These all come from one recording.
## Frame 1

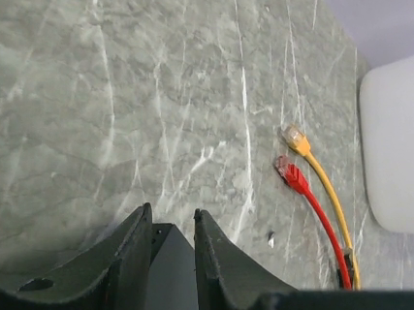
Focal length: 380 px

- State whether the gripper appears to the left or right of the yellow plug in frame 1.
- Left.
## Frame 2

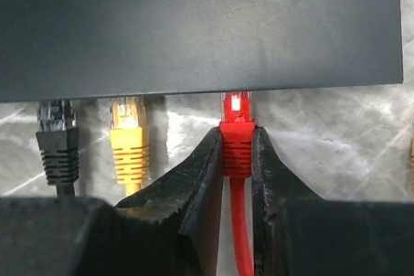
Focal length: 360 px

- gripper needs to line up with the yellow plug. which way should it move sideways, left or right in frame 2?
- Left.
